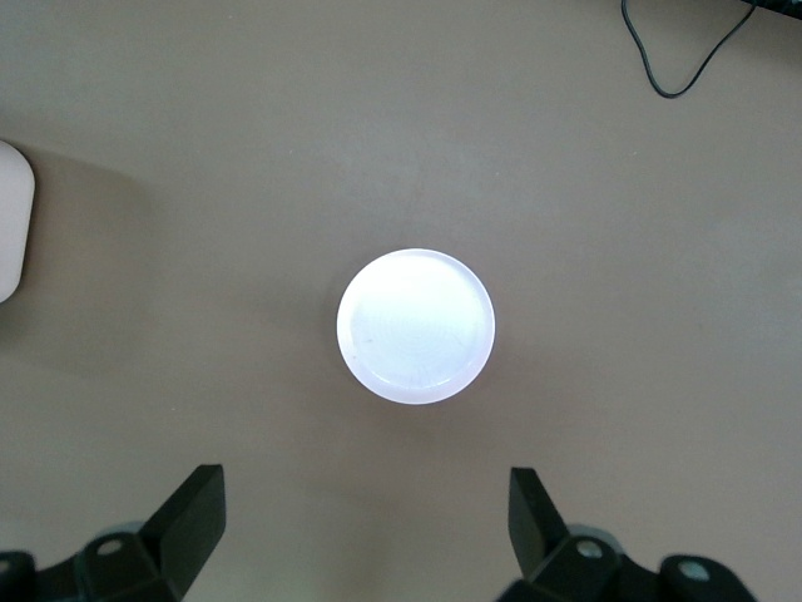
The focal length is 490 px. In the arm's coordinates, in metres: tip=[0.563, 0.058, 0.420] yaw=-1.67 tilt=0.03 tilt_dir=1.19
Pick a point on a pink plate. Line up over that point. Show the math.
Pink plate: at (414, 324)
Going straight down, the gripper lands at: (400, 314)
Offset right in the image: about 0.016 m
Offset up in the image: about -0.012 m
Image right, in the arm's axes = (cos(yaw), sin(yaw)) = (cos(-1.67), sin(-1.67)) = (-0.099, -0.995)
Image up, in the arm's axes = (-sin(yaw), cos(yaw)) = (0.995, -0.099)
Move = offset right * image right + offset up * image up = 0.016 * (-0.099, -0.995) + (-0.012) * (0.995, -0.099) = (-0.014, -0.015) m
New position = tip + move = (0.563, 0.058) + (-0.014, -0.015) = (0.549, 0.043) m
Length of the move = sqrt((-0.014)^2 + (-0.015)^2) = 0.021 m
Already lined up (within 0.02 m)? 0.021 >= 0.02, so no
